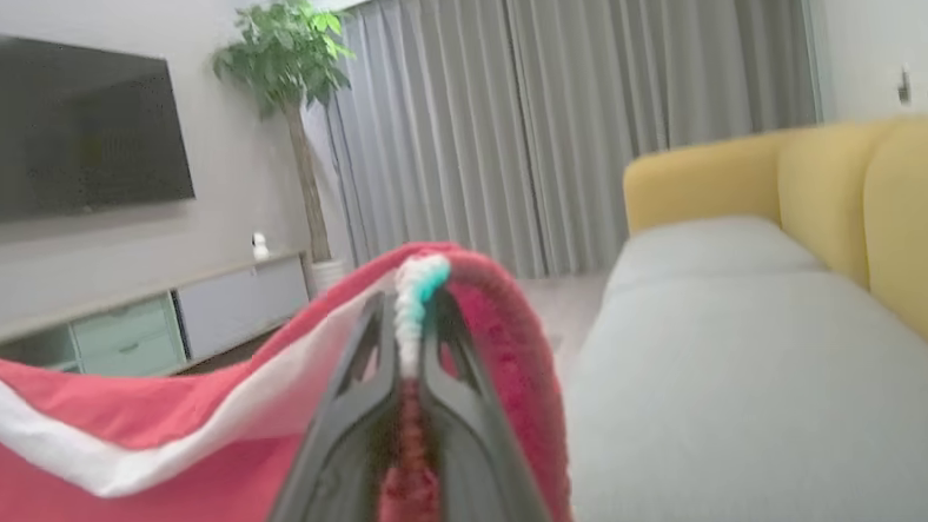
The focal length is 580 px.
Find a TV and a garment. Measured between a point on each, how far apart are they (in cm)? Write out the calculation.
TV: at (33, 118), depth ≈ 228.3 cm
Garment: at (39, 486), depth ≈ 16.6 cm
Difference in the image plane ≈ 150.9 cm
Depth difference = 228.3 − 16.6 = 211.7 cm
Distance = √(difference in the image plane² + depth difference²) = √(150.9² + 211.7²) = 260.0 cm
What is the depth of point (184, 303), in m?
2.487
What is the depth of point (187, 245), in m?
3.010
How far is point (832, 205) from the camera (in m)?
1.474
